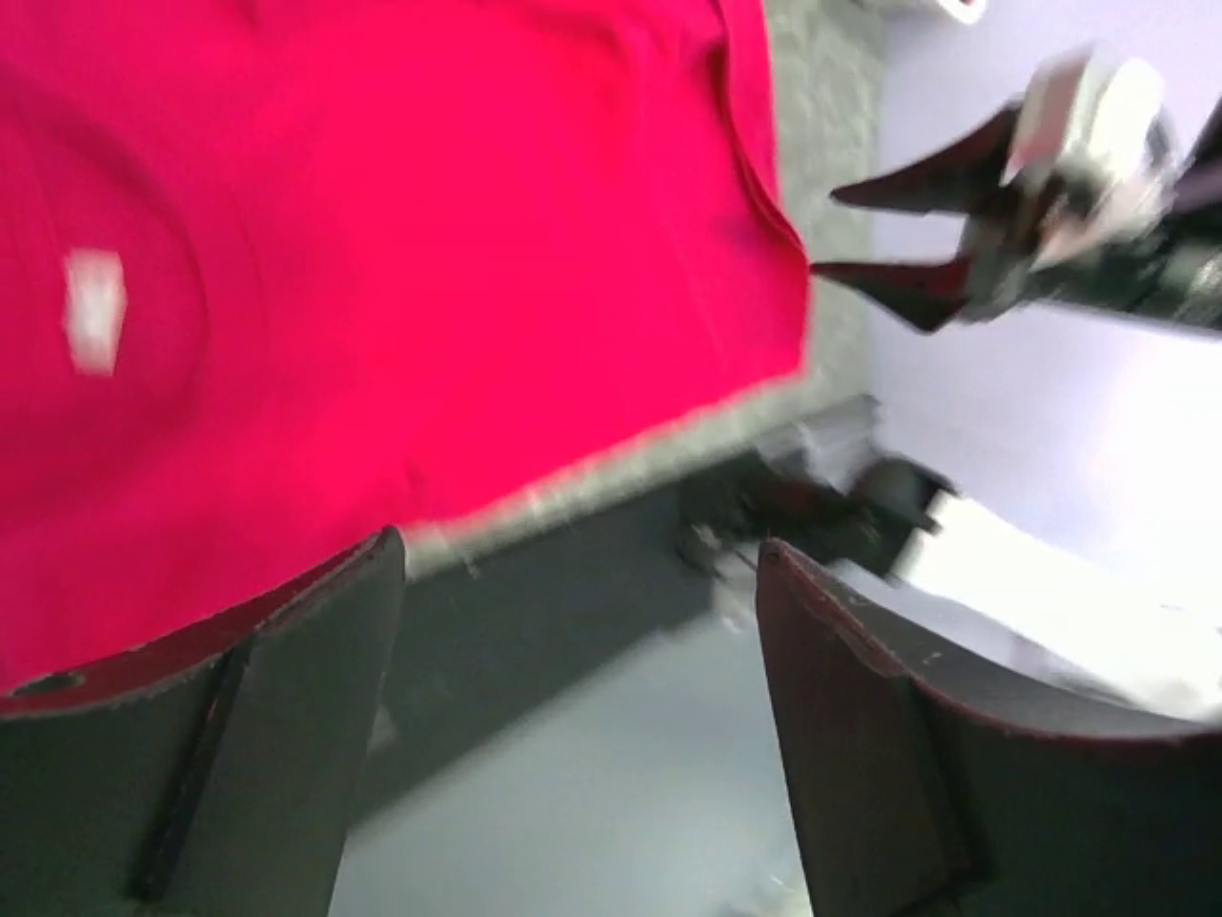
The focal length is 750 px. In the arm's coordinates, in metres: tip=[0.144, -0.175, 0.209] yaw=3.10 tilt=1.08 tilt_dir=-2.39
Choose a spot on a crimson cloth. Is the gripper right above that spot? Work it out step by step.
Crimson cloth: at (443, 247)
Spot straight below the gripper: (165, 443)
Error right in the image ~ 0.126 m
Error up in the image ~ 0.076 m
Image right, in the arm's axes = (cos(yaw), sin(yaw)) = (cos(3.10), sin(3.10)) = (-0.999, 0.042)
Image up, in the arm's axes = (-sin(yaw), cos(yaw)) = (-0.042, -0.999)
Move = error right * image right + error up * image up = 0.126 * (-0.999, 0.042) + 0.076 * (-0.042, -0.999) = (-0.129, -0.071) m
Goal = tip + move = (0.144, -0.175) + (-0.129, -0.071) = (0.015, -0.246) m
Length of the move = sqrt((-0.129)**2 + (-0.071)**2) = 0.147 m
Lined up (within 0.02 m)? 0.147 >= 0.02, so no
